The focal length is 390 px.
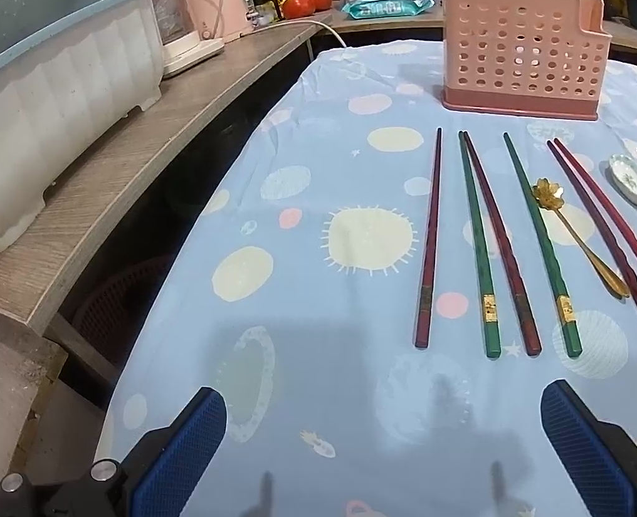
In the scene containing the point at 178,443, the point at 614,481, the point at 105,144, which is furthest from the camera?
the point at 105,144

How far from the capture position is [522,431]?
15.5 centimetres

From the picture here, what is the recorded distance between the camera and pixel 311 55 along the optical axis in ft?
2.412

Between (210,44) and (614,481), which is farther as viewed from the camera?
(210,44)

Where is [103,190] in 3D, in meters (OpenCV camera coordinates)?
(-0.211, -0.066, 0.329)

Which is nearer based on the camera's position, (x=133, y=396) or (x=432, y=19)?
(x=133, y=396)

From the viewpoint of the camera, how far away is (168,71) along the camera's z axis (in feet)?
1.912

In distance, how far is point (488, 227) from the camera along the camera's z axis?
0.253 m

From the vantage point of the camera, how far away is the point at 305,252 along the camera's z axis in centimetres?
27.2

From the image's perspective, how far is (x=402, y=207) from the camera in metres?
0.284

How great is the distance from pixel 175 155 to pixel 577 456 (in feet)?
1.323

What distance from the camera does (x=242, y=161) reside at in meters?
0.388

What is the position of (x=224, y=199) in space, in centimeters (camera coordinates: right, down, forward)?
(-8.8, -5.4, 34.6)

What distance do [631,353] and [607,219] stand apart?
11.9 cm

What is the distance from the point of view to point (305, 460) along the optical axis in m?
0.172

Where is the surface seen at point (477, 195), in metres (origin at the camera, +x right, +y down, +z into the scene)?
(0.122, -0.050, 0.278)

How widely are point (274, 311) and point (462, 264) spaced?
12.4cm

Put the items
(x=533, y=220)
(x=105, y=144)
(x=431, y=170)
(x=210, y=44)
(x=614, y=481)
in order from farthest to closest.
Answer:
(x=210, y=44) > (x=105, y=144) > (x=431, y=170) > (x=533, y=220) > (x=614, y=481)

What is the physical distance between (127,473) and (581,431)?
110mm

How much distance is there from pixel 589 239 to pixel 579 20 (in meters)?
0.239

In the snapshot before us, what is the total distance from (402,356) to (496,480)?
0.084 meters

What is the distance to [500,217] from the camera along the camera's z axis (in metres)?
0.257

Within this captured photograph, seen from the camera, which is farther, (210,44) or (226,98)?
(210,44)
